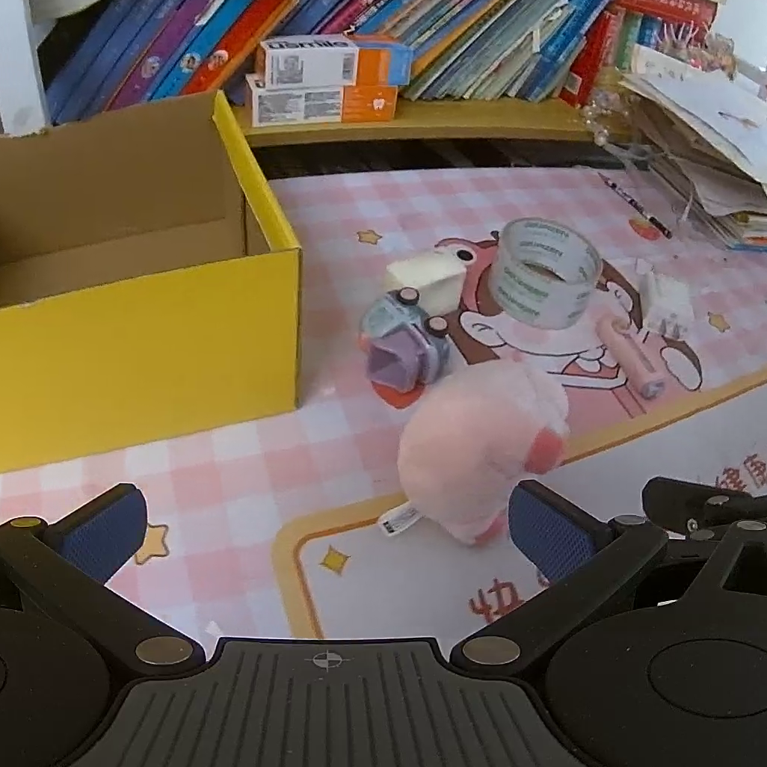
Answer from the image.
Operator: Does a push to the left in the image carry the small white packet near (665,297) toward or away from the pink plush toy?
(1) away from (2) toward
Robot: 2
Operator: Tapping the small white packet near (665,297) on its right side as the camera sees it: will that move the small white packet near (665,297) away from the pink plush toy?
(1) no (2) yes
Robot: 1
Operator: If you set aside whichever of the pink plush toy and the white block near (430,282) is farther from the camera, is the pink plush toy what remains?
(1) no (2) yes
Robot: 2
Operator: If someone said the pink plush toy is farther from the camera than the white block near (430,282), would they be right or wrong?
(1) wrong (2) right
Robot: 1
